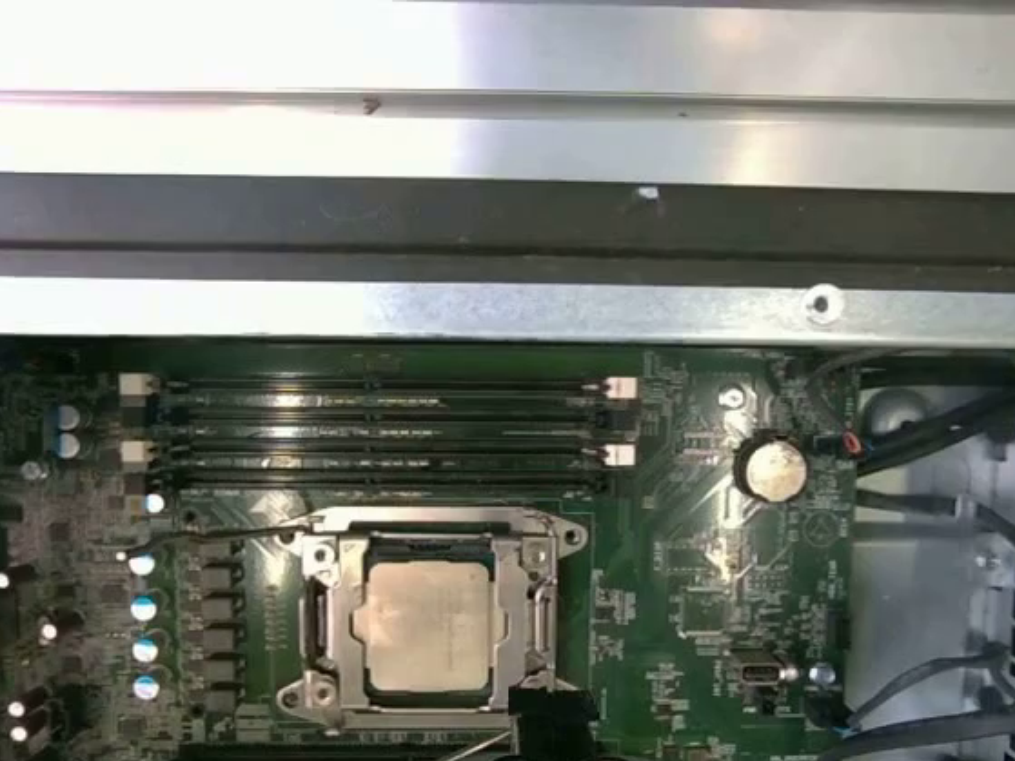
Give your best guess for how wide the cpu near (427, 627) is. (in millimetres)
Roughly 45 millimetres.
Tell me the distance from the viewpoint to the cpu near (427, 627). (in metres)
Roughly 0.235 metres.
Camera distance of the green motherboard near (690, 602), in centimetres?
Roughly 24.6 centimetres.
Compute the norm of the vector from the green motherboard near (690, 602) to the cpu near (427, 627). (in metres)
Roughly 0.090 metres.
